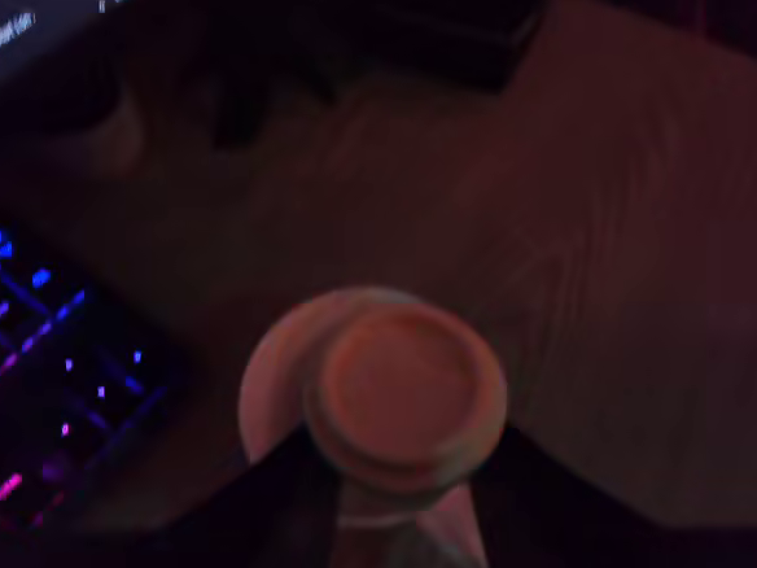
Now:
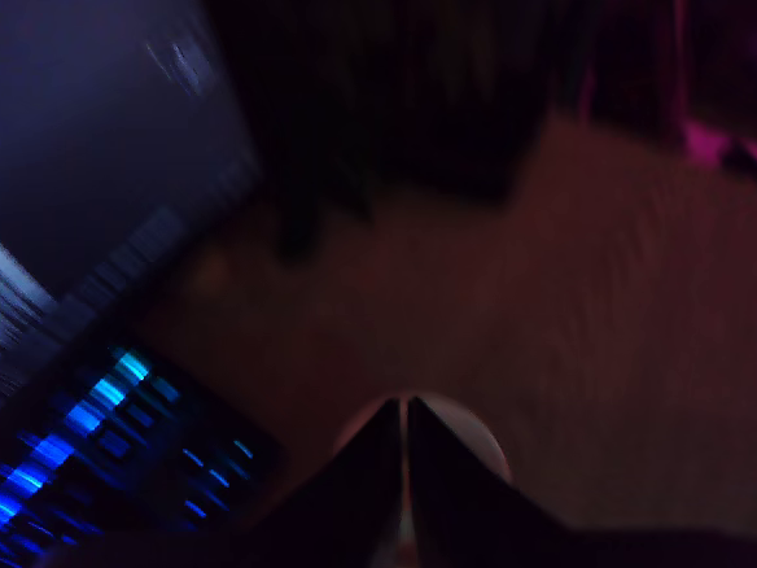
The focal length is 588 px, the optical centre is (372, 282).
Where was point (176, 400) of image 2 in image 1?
[46, 283]
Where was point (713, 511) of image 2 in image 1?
[740, 443]
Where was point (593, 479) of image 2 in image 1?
[589, 399]
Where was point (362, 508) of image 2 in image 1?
on the gripper
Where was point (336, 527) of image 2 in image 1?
on the gripper
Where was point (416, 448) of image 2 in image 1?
on the gripper
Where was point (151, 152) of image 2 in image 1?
out of view
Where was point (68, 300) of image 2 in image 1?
out of view
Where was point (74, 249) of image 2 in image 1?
out of view
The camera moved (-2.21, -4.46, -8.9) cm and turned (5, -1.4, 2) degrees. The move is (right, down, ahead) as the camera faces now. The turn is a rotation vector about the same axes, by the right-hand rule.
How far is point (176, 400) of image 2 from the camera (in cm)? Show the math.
Same point in image 1: (46, 283)
Lens distortion: small
Corrected for the turn = (46, 283) rotated by (-5, 1.4, -2) degrees = (64, 345)
Shift in x = 64 − 176 = -112 px
Pixels from centre = 64 − 372 = -308 px
Depth = (focal length × move right − pixels from centre × move ahead) ÷ shift = (588 × (-2.21) − (-308) × (-8.9)) ÷ (-112) = (-1299.48 − 2741.2) ÷ (-112) = -4040.68 ÷ (-112) = 36.1 cm
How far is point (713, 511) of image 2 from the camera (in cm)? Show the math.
Same point in image 1: (740, 443)
Lens distortion: small
Corrected for the turn = (740, 443) rotated by (-5, 1.4, -2) degrees = (778, 489)
Shift in x = 778 − 713 = 65 px
Pixels from centre = 778 − 372 = 406 px
Depth = (focal length × move right − pixels from centre × move ahead) ÷ shift = (588 × (-2.21) − 406 × (-8.9)) ÷ 65 = (-1299.48 − (-3613.4)) ÷ 65 = 2313.92 ÷ 65 = 35.6 cm
